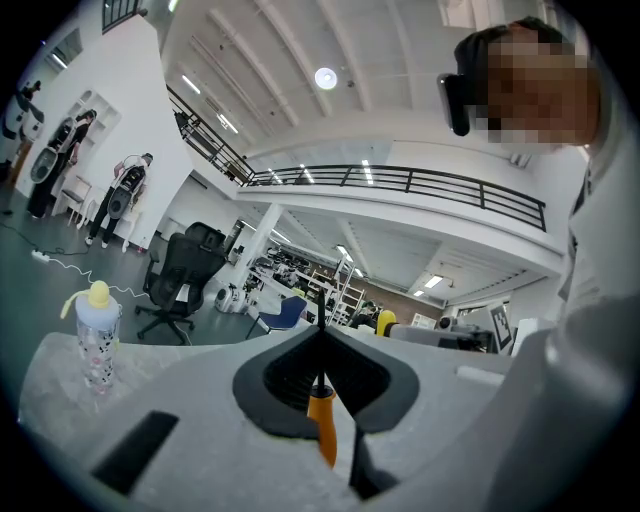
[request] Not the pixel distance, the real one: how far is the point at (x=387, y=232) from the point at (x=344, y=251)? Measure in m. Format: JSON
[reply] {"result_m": 1.43}
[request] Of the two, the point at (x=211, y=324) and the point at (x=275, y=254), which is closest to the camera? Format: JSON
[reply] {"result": "point at (x=211, y=324)"}
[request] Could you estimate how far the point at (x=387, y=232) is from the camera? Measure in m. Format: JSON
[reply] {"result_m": 2.98}
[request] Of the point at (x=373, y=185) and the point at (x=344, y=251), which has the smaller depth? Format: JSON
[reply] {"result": "point at (x=373, y=185)"}
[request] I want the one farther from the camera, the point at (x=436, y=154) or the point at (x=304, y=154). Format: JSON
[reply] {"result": "point at (x=304, y=154)"}
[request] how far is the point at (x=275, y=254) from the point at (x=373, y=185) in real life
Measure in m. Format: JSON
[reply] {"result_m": 2.33}
